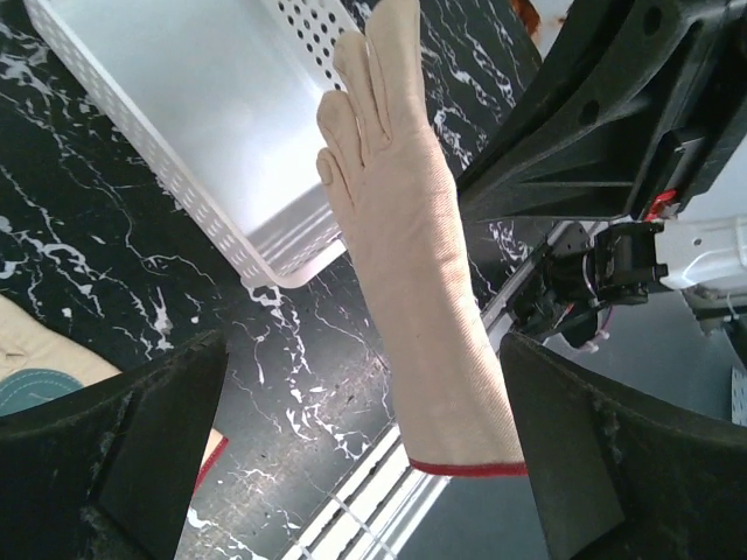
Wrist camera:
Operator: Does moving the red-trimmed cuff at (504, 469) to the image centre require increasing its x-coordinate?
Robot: No
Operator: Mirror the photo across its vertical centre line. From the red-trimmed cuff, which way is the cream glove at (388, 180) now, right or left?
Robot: Right
